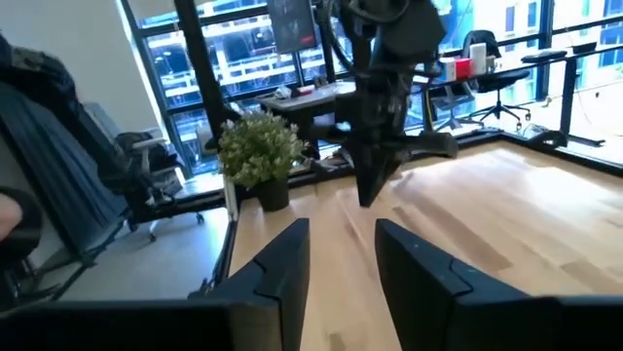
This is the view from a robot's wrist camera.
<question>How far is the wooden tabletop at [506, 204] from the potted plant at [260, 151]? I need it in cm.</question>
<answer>47.5 cm</answer>
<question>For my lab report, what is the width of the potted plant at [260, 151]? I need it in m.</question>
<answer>0.152 m</answer>
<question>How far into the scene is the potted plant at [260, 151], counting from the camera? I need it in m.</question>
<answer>0.639 m</answer>
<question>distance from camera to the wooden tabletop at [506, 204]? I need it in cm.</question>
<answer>56.6 cm</answer>
